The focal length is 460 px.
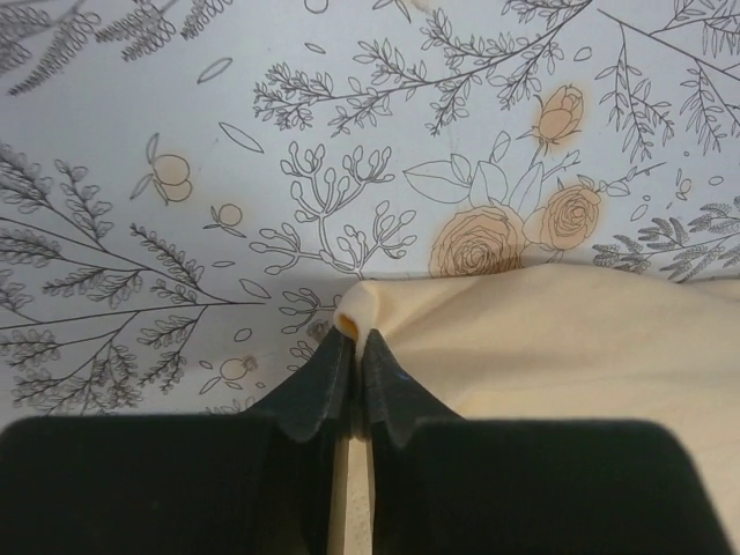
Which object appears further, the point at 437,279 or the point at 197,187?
the point at 437,279

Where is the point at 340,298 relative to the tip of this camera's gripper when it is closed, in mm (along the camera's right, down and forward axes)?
(-6, -12, 10)

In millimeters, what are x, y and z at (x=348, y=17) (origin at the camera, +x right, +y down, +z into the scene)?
(-3, -74, 126)

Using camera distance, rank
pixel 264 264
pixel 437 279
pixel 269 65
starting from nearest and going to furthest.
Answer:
pixel 269 65 → pixel 264 264 → pixel 437 279

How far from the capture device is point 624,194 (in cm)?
17.8

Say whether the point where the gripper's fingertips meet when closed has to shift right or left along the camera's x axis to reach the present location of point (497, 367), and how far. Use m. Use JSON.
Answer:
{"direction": "right", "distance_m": 0.057}

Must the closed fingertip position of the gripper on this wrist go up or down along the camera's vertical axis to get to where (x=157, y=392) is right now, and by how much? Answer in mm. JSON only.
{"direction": "down", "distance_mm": 20}

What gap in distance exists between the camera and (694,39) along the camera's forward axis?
0.527 feet

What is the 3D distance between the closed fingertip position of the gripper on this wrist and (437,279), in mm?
39

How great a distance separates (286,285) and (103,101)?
73 millimetres

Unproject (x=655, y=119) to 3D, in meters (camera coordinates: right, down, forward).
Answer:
(0.111, -0.061, 0.169)

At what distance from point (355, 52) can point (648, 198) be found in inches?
5.26

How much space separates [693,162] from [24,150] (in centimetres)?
23.2

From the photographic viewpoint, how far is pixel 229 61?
121mm

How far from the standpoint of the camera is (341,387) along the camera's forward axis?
0.095 meters

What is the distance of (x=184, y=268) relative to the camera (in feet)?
0.457

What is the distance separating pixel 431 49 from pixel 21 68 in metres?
0.109

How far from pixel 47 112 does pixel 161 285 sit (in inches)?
2.12

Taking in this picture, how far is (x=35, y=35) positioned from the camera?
0.107 m

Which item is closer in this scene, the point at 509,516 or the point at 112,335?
the point at 509,516

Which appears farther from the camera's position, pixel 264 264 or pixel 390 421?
pixel 264 264

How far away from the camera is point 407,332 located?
17.0 cm

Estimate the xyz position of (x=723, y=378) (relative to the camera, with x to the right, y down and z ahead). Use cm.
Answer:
(19.3, 5.2, 23.8)

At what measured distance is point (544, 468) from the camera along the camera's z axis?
0.031m

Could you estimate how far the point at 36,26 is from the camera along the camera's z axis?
0.107 metres

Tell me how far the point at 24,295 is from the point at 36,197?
30mm

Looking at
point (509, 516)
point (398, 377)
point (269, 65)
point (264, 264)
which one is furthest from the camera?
point (264, 264)
